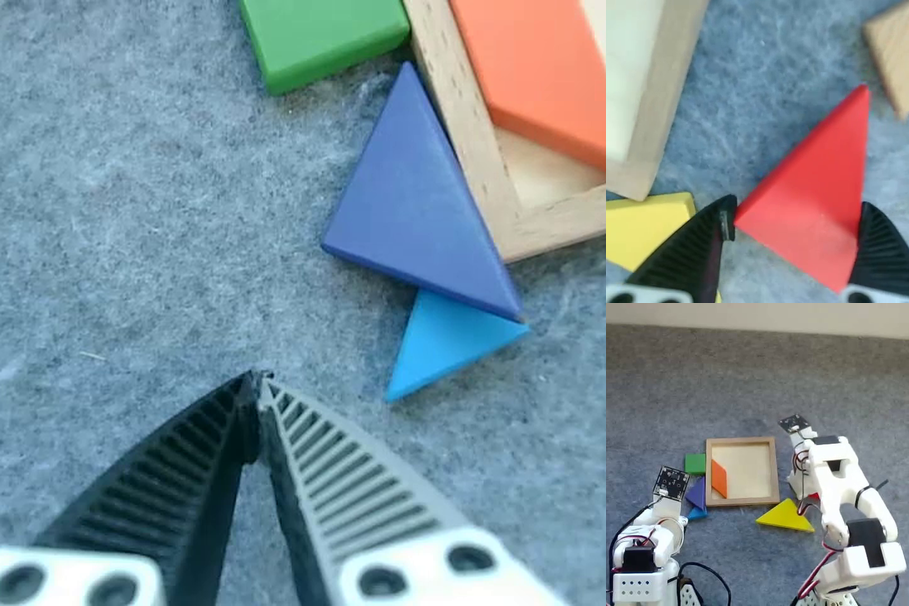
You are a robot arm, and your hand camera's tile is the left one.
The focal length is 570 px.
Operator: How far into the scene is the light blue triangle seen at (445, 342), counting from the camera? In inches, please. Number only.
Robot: 4.8
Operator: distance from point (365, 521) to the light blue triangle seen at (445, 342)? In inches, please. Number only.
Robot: 2.0
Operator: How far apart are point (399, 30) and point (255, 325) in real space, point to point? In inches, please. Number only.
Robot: 3.0
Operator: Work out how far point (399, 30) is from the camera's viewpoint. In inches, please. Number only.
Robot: 5.2
